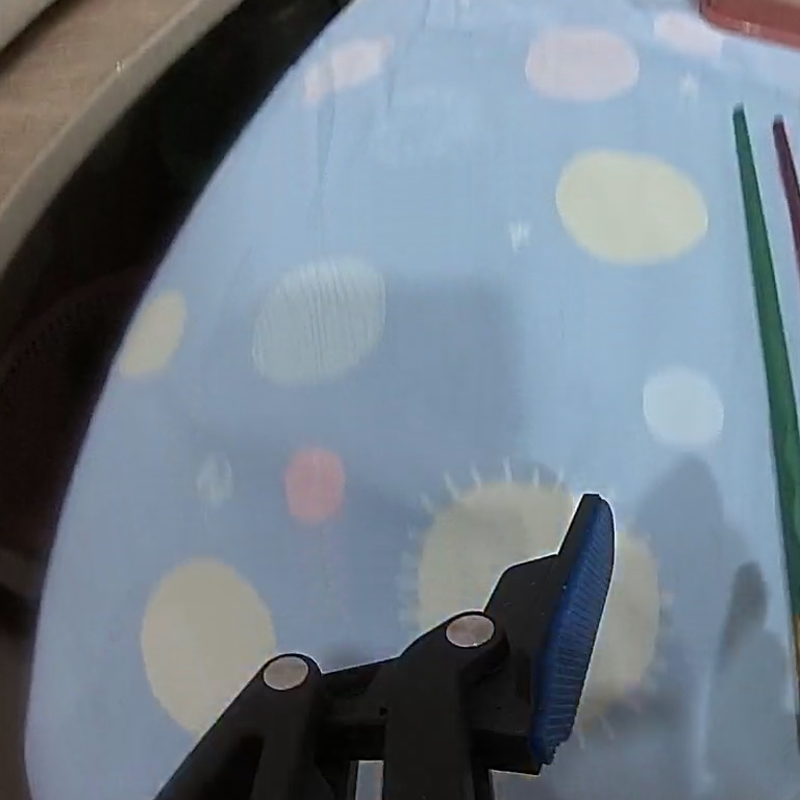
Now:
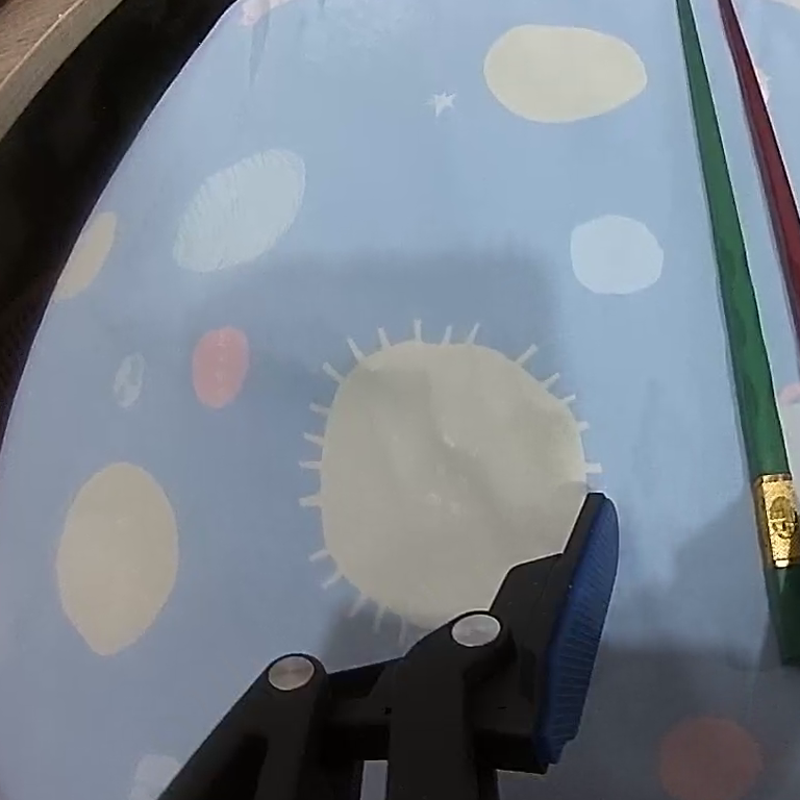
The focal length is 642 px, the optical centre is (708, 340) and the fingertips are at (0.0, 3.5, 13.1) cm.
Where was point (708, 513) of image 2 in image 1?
[754, 641]
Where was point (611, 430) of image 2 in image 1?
[678, 569]
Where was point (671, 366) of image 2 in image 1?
[730, 515]
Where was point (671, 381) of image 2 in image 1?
[728, 530]
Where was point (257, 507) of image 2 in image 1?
[353, 620]
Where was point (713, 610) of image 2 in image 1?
[755, 723]
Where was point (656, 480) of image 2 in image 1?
[715, 614]
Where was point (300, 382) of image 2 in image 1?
[396, 511]
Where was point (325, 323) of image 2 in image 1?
[416, 454]
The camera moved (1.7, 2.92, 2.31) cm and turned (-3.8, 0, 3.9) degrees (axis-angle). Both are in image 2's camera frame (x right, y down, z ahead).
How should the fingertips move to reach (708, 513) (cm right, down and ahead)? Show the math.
Same point in image 1: (754, 641)
Lens distortion: too large to triangulate
Depth ~ 12.9 cm
Right of the camera = (x - centre x) * depth / focal length = (708 - 708) * 12.9 / 642 = 0.0 cm
Down from the camera = (y - centre y) * depth / focal length = (513 - 340) * 12.9 / 642 = 3.5 cm
From the fingertips = (right, down, depth) - fingertips = (0.0, 3.5, 12.9) - (0.0, 3.5, 13.1) = (0.0, 0.0, -0.2) cm
Between the fingers? yes
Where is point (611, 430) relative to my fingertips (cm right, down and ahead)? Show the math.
Same point in image 1: (678, 569)
Lens distortion: too large to triangulate
Depth ~ 13.5 cm
Right of the camera = (x - centre x) * depth / focal length = (611 - 708) * 13.5 / 642 = -2.0 cm
Down from the camera = (y - centre y) * depth / focal length = (430 - 340) * 13.5 / 642 = 1.9 cm
From the fingertips = (right, down, depth) - fingertips = (-2.0, 1.9, 13.5) - (0.0, 3.5, 13.1) = (-2.0, -1.6, 0.4) cm
Between the fingers? maybe
